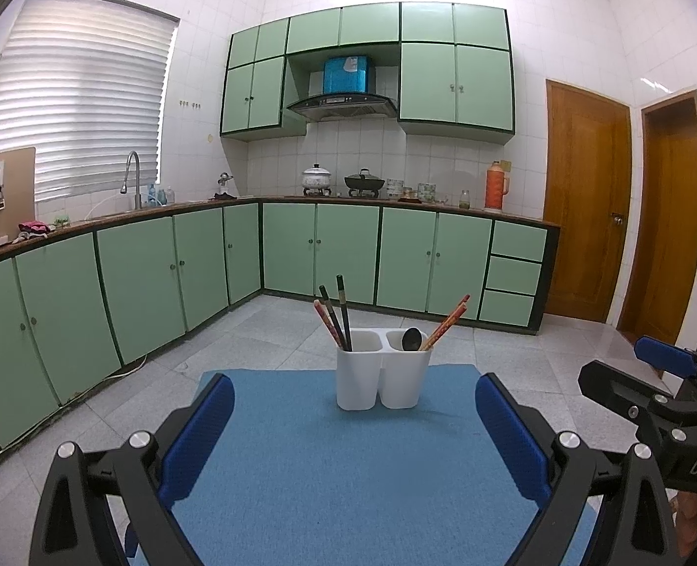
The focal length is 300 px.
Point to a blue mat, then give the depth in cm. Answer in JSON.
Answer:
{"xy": [353, 490], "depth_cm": 32.5}

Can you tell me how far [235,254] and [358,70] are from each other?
169.4 centimetres

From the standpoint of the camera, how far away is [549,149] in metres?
1.89

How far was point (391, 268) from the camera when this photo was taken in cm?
205.7

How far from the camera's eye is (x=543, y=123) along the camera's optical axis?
184.6 centimetres

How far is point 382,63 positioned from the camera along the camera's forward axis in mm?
2069

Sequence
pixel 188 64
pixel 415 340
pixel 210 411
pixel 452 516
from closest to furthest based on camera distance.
pixel 210 411 < pixel 452 516 < pixel 415 340 < pixel 188 64

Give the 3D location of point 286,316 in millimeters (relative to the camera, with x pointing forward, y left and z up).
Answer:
(2072, 432, -233)

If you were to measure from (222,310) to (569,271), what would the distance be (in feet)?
9.36

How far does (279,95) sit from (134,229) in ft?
5.11

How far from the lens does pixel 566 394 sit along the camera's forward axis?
120.6 centimetres

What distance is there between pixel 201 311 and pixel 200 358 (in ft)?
1.23

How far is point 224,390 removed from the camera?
0.359 ft

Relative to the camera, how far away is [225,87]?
2147 millimetres

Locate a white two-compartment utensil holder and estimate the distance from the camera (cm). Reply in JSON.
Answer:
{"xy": [381, 372], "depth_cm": 46.6}

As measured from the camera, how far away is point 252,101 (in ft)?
6.94

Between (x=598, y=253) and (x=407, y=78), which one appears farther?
(x=598, y=253)

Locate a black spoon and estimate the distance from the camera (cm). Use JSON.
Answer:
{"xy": [410, 339], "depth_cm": 50.1}

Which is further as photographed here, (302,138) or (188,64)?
(302,138)

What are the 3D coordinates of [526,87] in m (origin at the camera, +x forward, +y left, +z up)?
(1.793, -1.451, 1.645)
